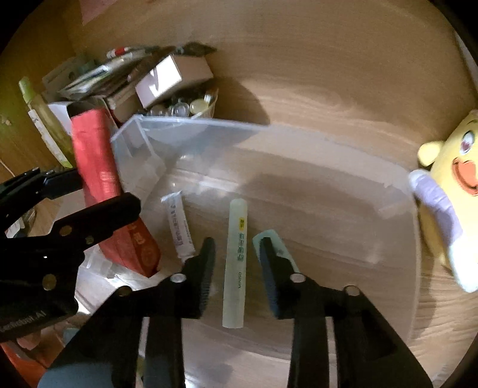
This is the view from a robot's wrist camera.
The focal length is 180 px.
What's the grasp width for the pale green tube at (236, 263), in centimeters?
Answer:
1.6 centimeters
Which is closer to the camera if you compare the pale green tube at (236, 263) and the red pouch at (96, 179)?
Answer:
the red pouch
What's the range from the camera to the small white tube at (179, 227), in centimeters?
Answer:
17.1 centimeters
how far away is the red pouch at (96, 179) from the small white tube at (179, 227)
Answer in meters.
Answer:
0.093 meters
